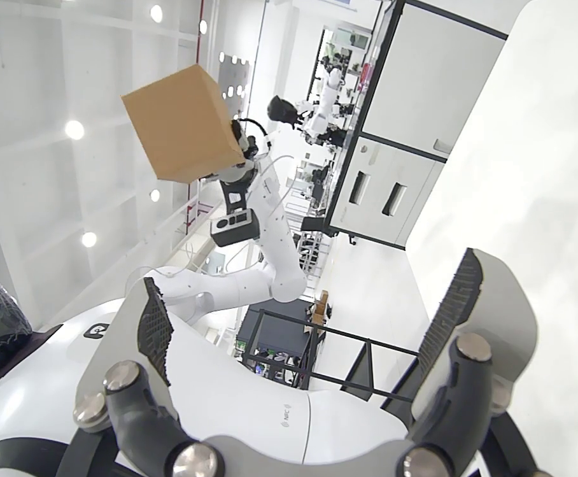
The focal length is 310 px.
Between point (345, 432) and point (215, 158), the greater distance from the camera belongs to point (345, 432).
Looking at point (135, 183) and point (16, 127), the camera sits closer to point (16, 127).
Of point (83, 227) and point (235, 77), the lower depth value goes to point (83, 227).
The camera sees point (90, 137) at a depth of 4.56 m.
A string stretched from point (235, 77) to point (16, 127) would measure 3.84 m.
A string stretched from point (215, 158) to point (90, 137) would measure 5.22 m.
